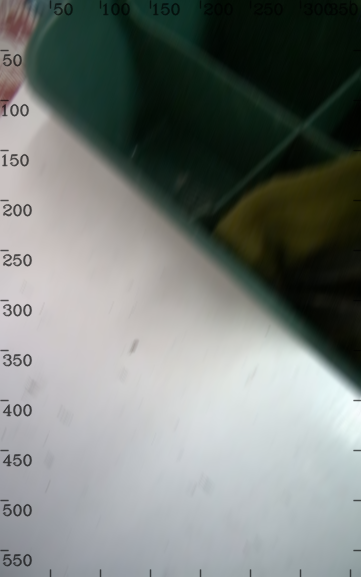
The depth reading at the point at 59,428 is seventeen centimetres.
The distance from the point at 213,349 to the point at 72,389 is twelve centimetres.
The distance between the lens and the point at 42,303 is eighteen centimetres.
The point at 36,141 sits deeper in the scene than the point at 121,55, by seven centimetres.
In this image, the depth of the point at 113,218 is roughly eighteen centimetres.
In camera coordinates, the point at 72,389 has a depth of seventeen centimetres.
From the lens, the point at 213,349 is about fifteen centimetres away.
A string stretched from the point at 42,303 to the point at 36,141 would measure sixteen centimetres.
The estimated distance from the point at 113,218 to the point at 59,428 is nineteen centimetres.
